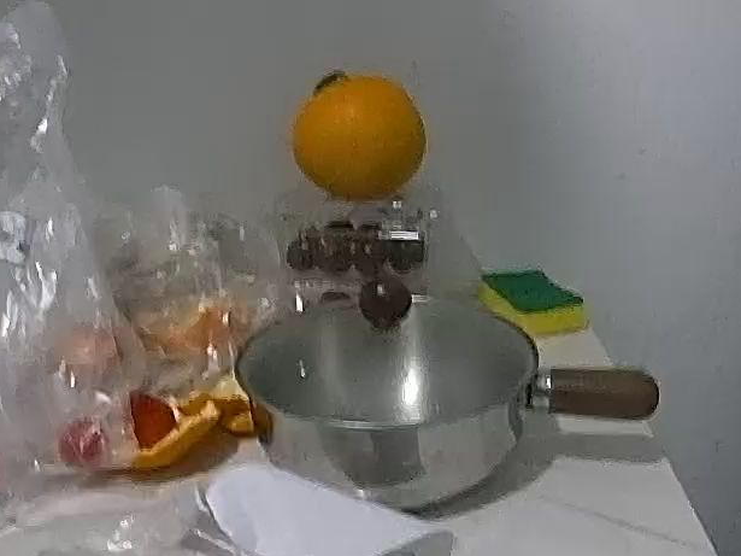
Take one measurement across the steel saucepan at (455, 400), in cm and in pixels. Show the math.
Actual size ~ 21.3 cm
Edge pixels: (257, 414), (656, 387)
Size in pixels = sqrt((656 - 257)**2 + (414 - 387)**2) = 400 px
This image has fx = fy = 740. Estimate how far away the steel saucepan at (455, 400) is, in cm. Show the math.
Distance = focal length * actual size / size in pixels = 740 * 21.3 / 400 = 39.4 cm
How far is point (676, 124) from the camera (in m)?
0.583
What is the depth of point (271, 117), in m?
0.609
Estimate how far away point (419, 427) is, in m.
0.345
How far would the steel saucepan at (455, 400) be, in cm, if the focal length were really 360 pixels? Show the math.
Distance = focal length * actual size / size in pixels = 360 * 21.3 / 400 = 19.2 cm
